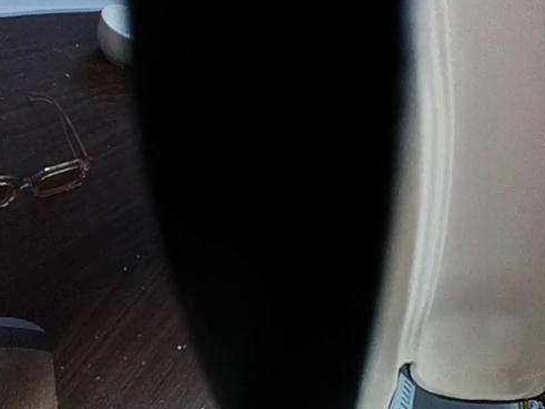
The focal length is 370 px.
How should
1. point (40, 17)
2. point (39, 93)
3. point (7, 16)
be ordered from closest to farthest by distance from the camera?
point (39, 93), point (7, 16), point (40, 17)

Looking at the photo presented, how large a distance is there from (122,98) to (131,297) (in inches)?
11.80

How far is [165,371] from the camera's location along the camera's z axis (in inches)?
11.66

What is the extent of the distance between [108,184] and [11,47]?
26.1 centimetres

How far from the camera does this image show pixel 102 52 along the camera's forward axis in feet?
1.701

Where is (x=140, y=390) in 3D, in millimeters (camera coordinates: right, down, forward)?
(-112, 153, 270)

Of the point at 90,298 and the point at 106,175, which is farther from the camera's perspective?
the point at 106,175

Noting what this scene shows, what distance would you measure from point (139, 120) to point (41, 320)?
0.308 metres

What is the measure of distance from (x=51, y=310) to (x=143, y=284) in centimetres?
9.7

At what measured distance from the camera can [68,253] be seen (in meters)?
0.305

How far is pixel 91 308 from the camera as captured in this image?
0.289 metres

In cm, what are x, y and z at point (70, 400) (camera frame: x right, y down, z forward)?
(-15.6, 14.6, 22.8)

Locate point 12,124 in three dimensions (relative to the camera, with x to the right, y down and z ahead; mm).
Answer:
(-287, -89, 338)

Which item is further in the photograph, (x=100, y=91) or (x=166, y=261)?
(x=100, y=91)

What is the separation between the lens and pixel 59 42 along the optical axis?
1.530 ft

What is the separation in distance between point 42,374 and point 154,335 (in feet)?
0.404

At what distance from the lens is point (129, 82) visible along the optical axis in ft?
1.699

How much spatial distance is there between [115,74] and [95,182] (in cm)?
22.1

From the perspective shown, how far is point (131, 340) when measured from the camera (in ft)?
0.967

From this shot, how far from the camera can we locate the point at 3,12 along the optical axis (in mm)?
422

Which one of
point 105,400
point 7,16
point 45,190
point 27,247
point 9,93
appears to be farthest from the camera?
point 7,16

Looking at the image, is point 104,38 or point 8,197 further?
point 104,38

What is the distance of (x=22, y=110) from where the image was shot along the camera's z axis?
0.357m
